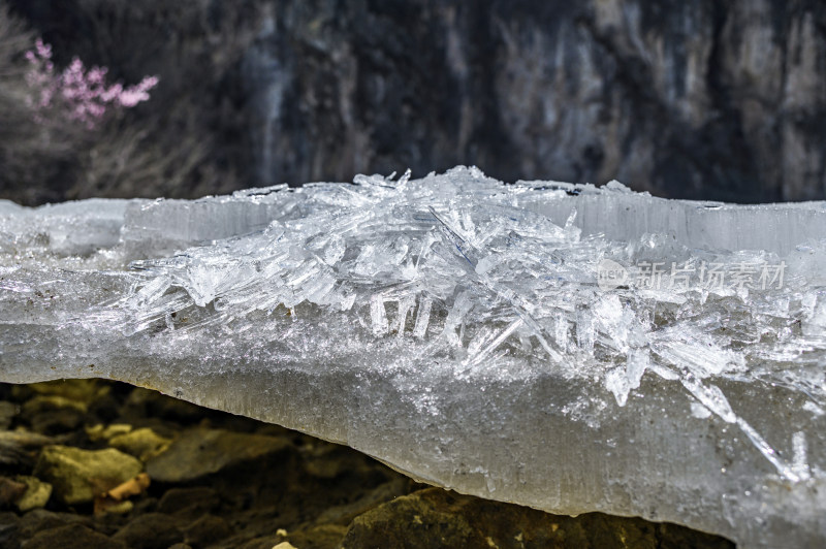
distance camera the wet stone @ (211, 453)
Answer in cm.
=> 106.1
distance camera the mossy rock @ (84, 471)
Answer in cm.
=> 99.6
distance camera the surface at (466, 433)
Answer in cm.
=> 65.4
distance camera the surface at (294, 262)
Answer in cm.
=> 74.1
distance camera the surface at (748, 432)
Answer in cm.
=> 61.8
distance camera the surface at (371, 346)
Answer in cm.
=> 68.4
